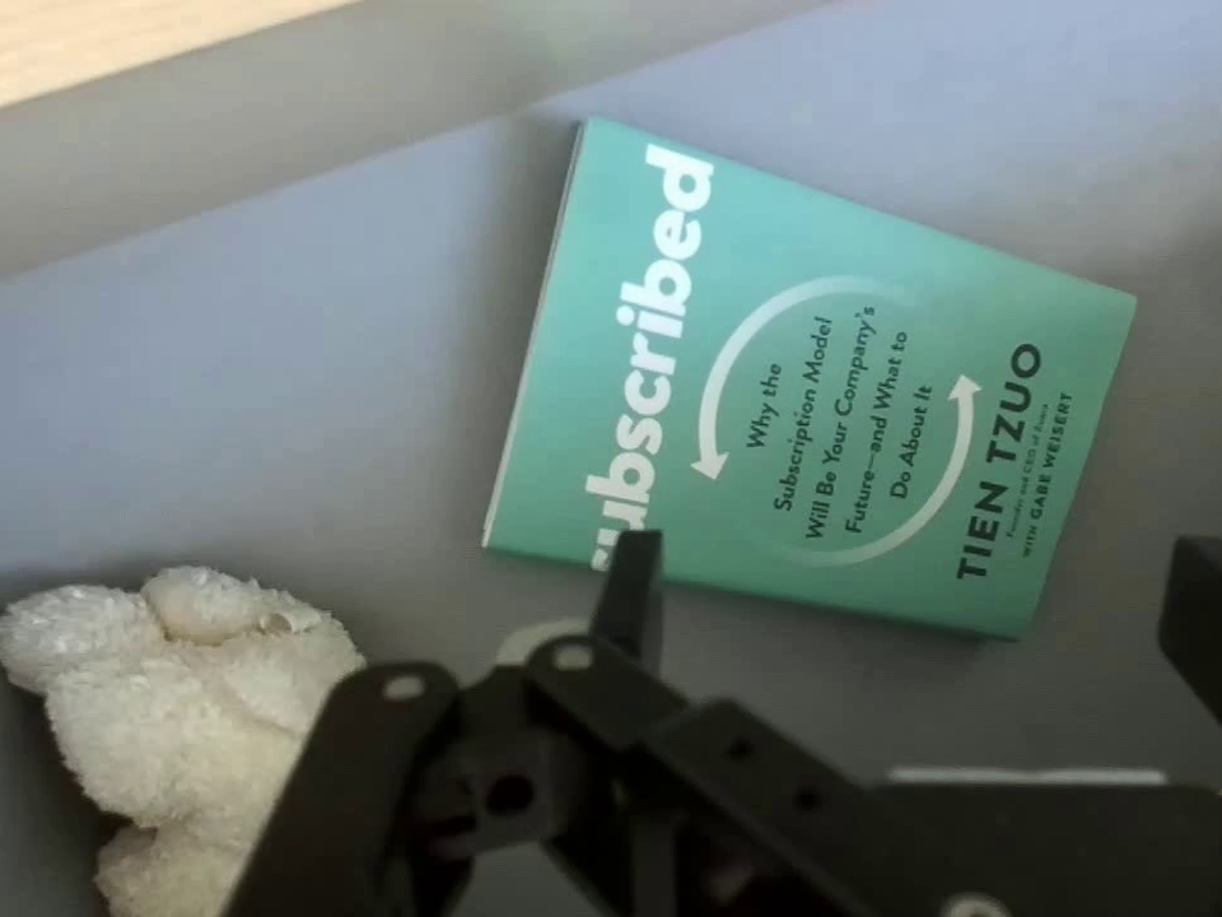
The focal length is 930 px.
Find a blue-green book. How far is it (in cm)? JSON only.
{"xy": [807, 383], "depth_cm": 36.5}
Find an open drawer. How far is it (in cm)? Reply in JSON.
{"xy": [299, 383], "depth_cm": 33.2}
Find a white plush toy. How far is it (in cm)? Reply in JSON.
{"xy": [197, 713], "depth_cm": 28.2}
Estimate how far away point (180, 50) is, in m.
0.148
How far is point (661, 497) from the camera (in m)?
0.360
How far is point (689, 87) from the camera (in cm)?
34.8
